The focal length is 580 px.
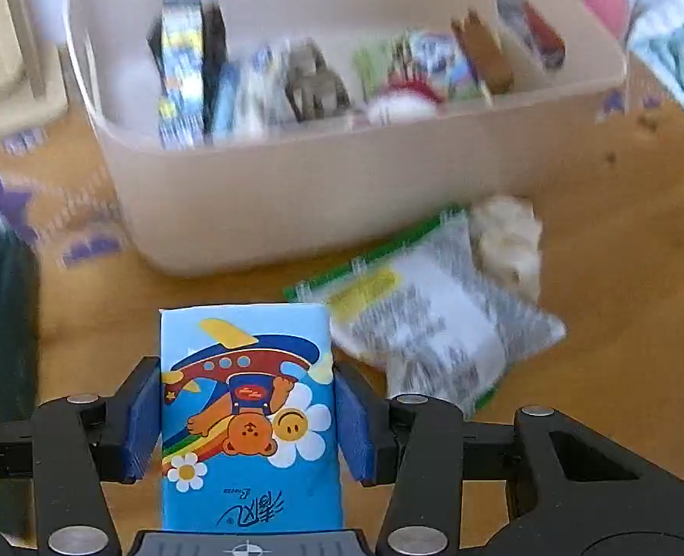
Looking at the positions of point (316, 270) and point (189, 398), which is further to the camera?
point (316, 270)

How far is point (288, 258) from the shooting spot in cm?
30.8

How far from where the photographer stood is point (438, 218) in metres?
0.31

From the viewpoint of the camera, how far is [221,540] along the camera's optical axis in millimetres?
63

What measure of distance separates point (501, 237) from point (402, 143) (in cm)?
9.8

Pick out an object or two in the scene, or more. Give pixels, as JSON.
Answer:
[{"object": "table", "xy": [637, 426]}]

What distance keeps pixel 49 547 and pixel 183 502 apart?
0.06 meters

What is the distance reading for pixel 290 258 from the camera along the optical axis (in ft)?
1.01

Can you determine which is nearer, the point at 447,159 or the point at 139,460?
the point at 139,460

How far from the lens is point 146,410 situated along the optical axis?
11.1cm

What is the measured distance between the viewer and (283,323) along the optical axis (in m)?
0.13

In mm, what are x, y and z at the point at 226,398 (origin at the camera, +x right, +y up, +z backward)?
(-25, -27, -124)

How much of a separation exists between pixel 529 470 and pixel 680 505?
0.03 m

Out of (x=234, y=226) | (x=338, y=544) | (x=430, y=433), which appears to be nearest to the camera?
(x=338, y=544)

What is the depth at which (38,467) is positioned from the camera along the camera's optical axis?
0.07 m

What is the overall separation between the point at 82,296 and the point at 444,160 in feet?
0.67

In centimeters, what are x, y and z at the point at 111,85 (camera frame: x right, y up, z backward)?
(-15.1, 12.8, -34.4)

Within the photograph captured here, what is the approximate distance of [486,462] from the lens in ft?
0.31
